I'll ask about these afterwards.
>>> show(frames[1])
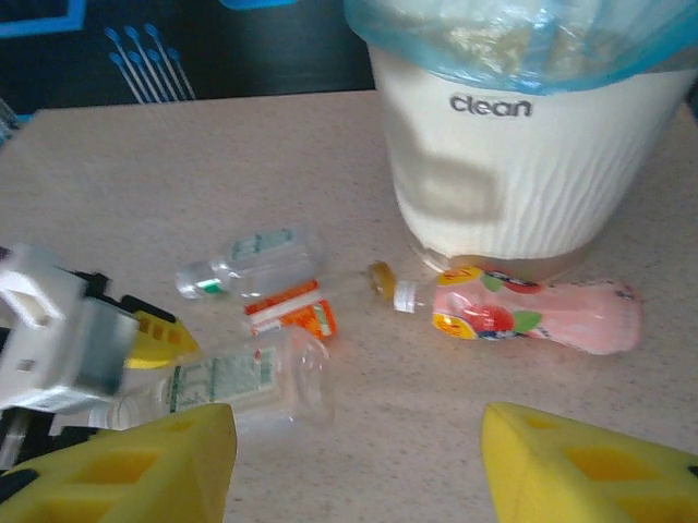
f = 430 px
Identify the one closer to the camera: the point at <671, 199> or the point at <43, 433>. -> The point at <43, 433>
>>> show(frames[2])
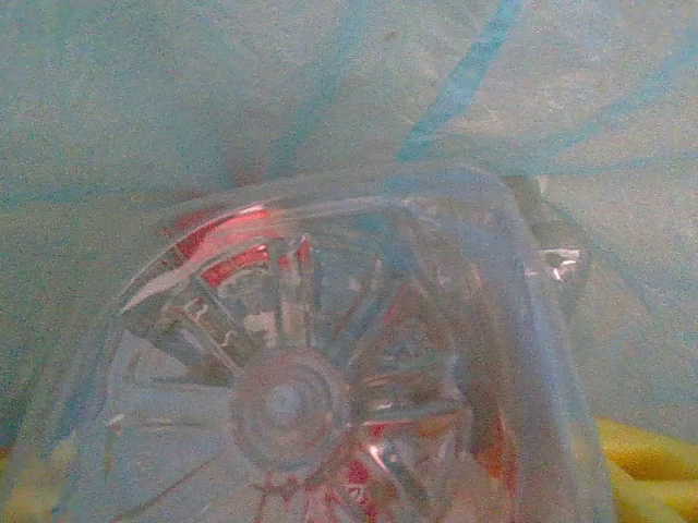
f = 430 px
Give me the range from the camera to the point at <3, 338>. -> 141 mm
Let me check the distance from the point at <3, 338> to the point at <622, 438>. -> 177 mm
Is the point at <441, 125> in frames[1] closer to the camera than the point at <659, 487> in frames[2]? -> No
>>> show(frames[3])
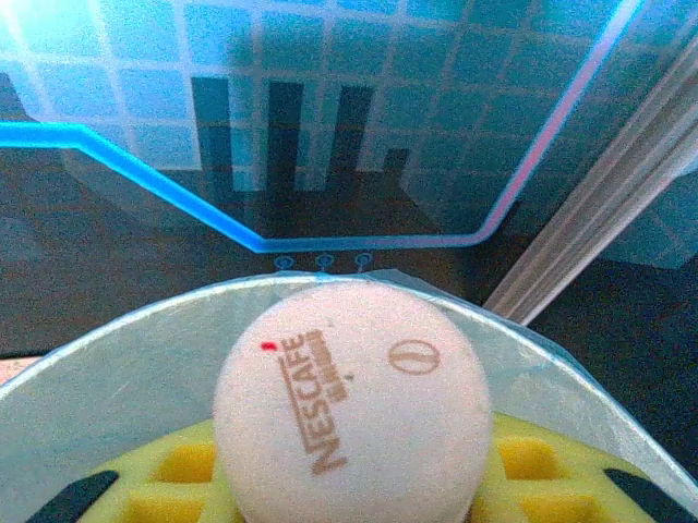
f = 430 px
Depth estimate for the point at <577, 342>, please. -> 424 mm
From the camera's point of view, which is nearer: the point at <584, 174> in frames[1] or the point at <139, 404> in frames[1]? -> The point at <139, 404> in frames[1]
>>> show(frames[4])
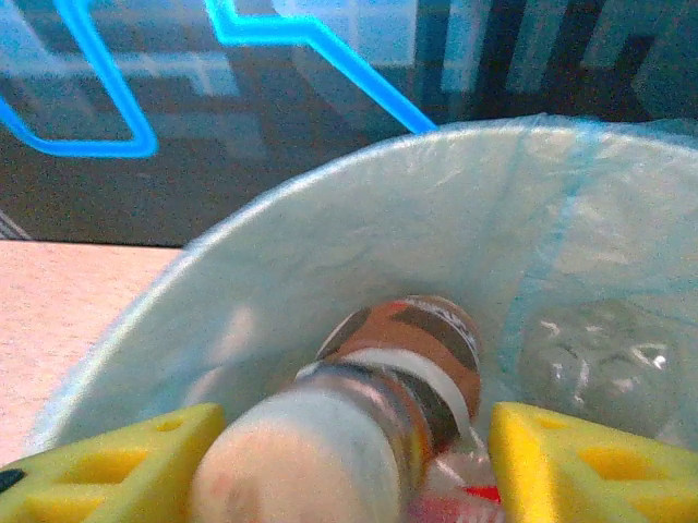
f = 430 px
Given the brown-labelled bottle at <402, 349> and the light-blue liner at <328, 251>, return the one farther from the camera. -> The light-blue liner
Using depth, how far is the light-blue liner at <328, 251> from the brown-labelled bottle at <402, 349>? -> 57 mm
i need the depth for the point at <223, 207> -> 435 mm
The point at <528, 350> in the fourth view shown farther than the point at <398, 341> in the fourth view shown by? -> 84 mm
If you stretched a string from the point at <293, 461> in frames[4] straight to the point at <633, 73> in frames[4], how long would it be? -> 321 mm
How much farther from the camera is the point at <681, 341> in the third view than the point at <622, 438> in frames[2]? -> 248 mm
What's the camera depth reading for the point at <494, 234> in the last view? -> 176 mm
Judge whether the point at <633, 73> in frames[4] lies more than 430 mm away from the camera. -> No
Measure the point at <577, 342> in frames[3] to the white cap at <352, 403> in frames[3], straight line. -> 438 mm
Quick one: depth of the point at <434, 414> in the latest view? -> 104 mm
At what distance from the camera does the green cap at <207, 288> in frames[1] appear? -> 475 mm
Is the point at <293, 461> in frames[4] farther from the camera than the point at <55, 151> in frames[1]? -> No
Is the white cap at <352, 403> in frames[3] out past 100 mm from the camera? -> No
